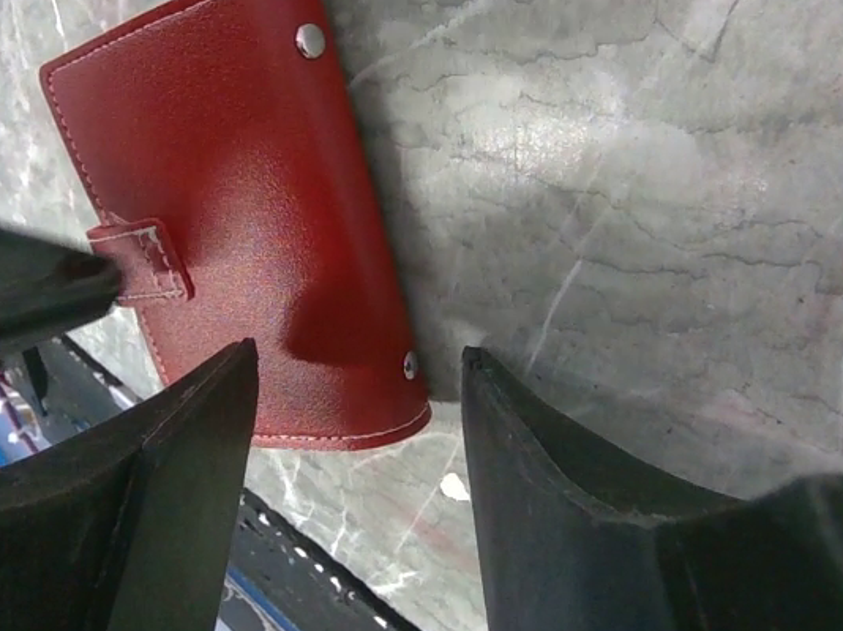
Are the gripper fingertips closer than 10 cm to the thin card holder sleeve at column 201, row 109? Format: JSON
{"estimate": true}
